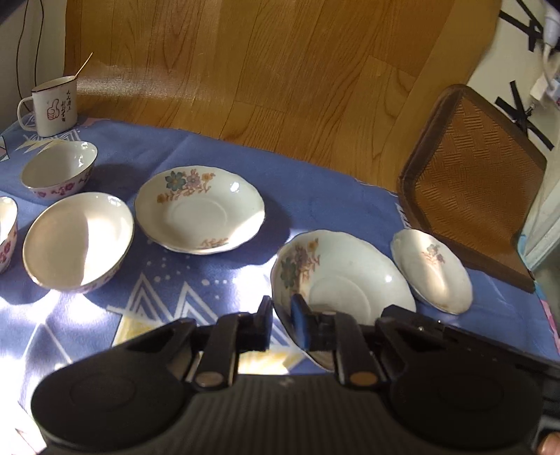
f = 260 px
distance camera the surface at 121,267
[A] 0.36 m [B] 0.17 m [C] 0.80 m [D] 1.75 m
B
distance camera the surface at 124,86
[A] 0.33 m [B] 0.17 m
A
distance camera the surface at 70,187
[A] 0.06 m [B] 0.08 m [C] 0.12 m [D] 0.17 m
D
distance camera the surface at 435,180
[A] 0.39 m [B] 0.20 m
A
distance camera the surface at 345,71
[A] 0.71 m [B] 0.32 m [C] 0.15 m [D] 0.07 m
B
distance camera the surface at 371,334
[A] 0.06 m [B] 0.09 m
B
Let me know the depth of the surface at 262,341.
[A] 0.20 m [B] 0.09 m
B
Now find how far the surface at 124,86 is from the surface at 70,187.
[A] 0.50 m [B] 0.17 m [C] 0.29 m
C
